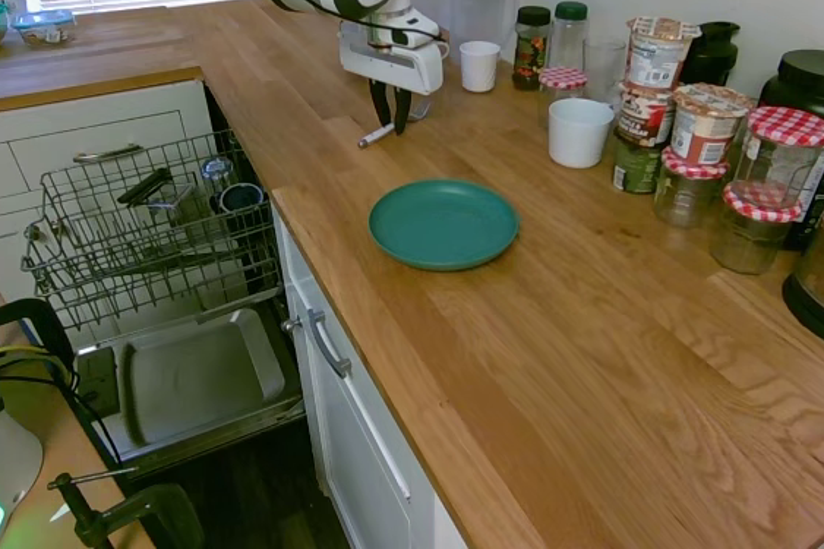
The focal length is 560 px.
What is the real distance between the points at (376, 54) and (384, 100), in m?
0.090
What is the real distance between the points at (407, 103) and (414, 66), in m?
0.089
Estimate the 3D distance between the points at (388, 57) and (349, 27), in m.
0.103
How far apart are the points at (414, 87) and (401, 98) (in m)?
0.051
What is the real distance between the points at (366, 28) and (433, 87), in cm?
13.6
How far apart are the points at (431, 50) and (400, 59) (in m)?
0.056
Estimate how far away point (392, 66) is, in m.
0.903
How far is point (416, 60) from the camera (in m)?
0.854
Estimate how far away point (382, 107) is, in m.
0.986
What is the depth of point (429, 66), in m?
0.861
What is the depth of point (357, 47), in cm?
94.0
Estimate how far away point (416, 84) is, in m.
0.887
